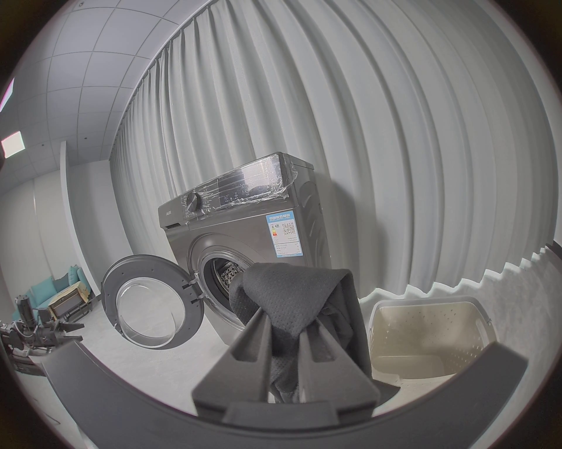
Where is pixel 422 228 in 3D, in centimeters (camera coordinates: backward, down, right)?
(-61.3, 2.4, 72.9)

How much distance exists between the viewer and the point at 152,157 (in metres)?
1.294

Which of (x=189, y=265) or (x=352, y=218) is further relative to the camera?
(x=352, y=218)

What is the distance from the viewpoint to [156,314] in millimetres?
463

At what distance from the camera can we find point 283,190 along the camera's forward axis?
0.310 meters

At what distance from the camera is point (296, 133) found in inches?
27.41

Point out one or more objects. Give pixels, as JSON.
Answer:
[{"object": "laundry basket", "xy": [432, 333]}]

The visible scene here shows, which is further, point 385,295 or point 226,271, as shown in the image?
point 385,295

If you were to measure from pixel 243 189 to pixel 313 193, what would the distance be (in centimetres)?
28.1

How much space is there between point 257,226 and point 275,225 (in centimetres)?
5.1

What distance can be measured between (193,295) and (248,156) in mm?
823

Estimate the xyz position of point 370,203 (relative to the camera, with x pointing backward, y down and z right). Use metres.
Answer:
(-0.724, -0.106, 0.460)

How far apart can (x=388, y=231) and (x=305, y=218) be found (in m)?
0.627

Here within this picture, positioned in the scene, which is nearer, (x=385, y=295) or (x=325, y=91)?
(x=325, y=91)

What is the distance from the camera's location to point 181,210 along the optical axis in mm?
465

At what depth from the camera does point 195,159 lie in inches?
40.38

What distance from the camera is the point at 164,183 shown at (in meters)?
1.289

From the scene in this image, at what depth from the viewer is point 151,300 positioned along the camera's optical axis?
0.455m
